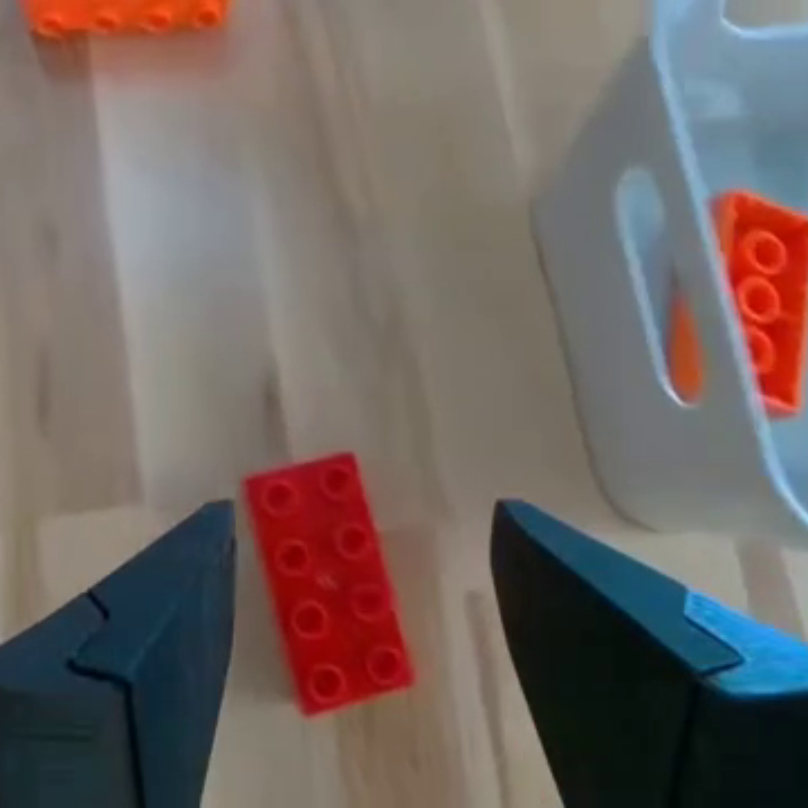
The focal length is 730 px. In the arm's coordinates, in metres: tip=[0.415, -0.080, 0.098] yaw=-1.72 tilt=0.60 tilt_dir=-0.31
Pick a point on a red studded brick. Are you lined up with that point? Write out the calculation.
Red studded brick: pixel (331, 580)
Going straight down, the gripper lands at: (308, 549)
Offset right in the image ≈ 0.006 m
Offset up in the image ≈ -0.007 m
Image right, in the arm's axes = (cos(yaw), sin(yaw)) = (cos(-1.72), sin(-1.72)) = (-0.149, -0.989)
Image up, in the arm's axes = (-sin(yaw), cos(yaw)) = (0.989, -0.149)
Move = offset right × image right + offset up × image up = 0.006 × (-0.149, -0.989) + (-0.007) × (0.989, -0.149) = (-0.008, -0.005) m
New position = tip + move = (0.415, -0.080) + (-0.008, -0.005) = (0.407, -0.085) m
Length of the move = √((-0.008)² + (-0.005)²) = 0.009 m
Lined up (within 0.02 m)? 0.009 < 0.02, so yes
